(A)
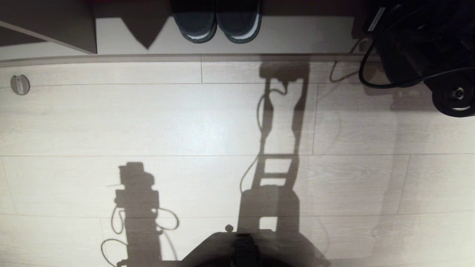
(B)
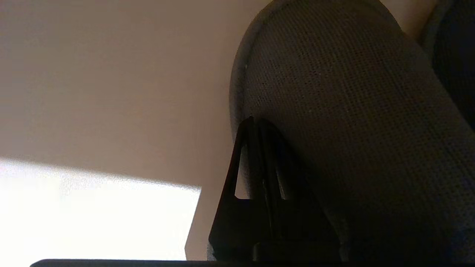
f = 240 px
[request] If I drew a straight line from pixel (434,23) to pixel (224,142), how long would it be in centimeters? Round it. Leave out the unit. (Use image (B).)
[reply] 16
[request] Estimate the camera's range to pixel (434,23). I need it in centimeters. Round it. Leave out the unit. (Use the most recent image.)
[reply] 16
